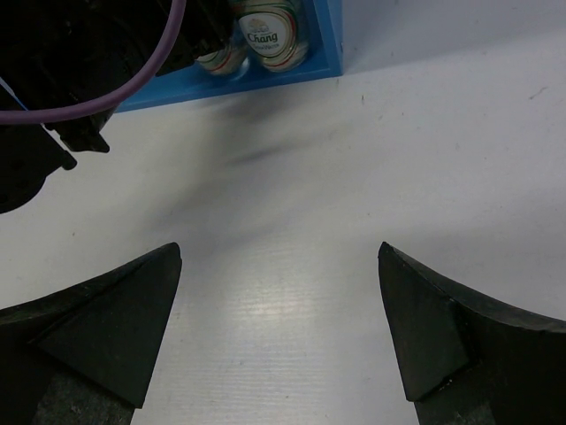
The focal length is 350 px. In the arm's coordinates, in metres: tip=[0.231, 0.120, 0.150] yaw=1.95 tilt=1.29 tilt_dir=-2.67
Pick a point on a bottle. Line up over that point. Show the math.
Bottle: pixel (274, 26)
Where the gripper would land: (339, 301)
Offset right in the picture ≈ -0.033 m
Offset up in the picture ≈ 0.236 m
Picture right, in the arm's axes = (cos(yaw), sin(yaw)) = (cos(1.95), sin(1.95)) = (-0.370, 0.929)
Picture up, in the arm's axes = (-sin(yaw), cos(yaw)) = (-0.929, -0.370)
Move = offset right × picture right + offset up × picture up = -0.033 × (-0.370, 0.929) + 0.236 × (-0.929, -0.370) = (-0.207, -0.118) m
Target = tip + move = (0.231, 0.120) + (-0.207, -0.118) = (0.024, 0.002) m
Length of the move = √((-0.207)² + (-0.118)²) = 0.238 m
Lined up before moving (within 0.02 m)? 0.238 ≥ 0.02, so no
